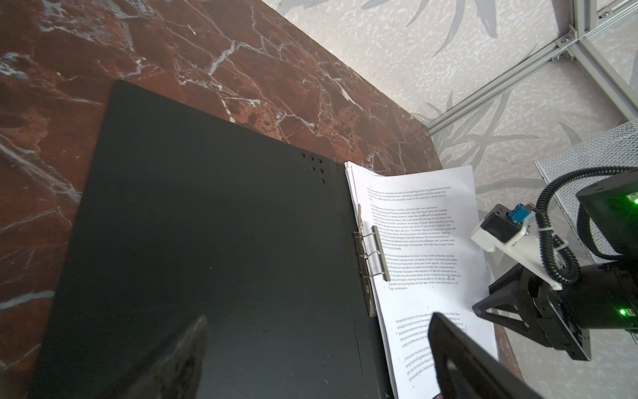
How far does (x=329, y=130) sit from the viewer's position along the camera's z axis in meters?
0.365

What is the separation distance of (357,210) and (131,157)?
25.8 cm

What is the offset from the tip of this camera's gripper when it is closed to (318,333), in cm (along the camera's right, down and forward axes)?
(0.1, 7.2, 12.4)

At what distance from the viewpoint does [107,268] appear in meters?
0.140

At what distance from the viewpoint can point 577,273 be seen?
229 millimetres

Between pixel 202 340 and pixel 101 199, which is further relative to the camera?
pixel 101 199

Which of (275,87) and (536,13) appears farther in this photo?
(536,13)

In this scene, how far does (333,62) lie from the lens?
1.538ft

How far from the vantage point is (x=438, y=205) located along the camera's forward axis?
1.164 feet

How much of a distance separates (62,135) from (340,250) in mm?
257

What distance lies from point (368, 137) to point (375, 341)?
12.90 inches

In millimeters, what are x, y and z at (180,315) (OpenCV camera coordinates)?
(-96, 76, 155)

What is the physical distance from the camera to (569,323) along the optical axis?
0.741 feet

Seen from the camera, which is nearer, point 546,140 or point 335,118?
point 335,118

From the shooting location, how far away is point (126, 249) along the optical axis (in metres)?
0.149

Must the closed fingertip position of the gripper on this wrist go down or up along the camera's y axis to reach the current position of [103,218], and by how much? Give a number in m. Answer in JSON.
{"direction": "up", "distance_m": 0.039}

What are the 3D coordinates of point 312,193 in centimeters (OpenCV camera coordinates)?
(-0.7, -0.7, 28.3)

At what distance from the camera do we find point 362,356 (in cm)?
24.1

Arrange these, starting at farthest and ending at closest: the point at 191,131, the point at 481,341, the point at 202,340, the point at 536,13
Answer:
1. the point at 536,13
2. the point at 481,341
3. the point at 191,131
4. the point at 202,340

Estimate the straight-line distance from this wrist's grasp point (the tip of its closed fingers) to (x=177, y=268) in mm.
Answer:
124

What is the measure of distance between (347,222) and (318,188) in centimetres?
5.9

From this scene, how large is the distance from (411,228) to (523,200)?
1.521 ft

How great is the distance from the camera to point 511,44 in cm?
56.3

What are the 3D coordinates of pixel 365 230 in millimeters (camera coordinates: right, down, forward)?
(68, 42, 320)

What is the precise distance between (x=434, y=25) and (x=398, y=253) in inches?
19.11

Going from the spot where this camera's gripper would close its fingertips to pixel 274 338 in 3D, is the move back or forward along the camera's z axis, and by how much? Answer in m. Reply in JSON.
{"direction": "forward", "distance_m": 0.096}

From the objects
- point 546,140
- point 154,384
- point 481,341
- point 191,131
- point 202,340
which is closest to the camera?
point 154,384
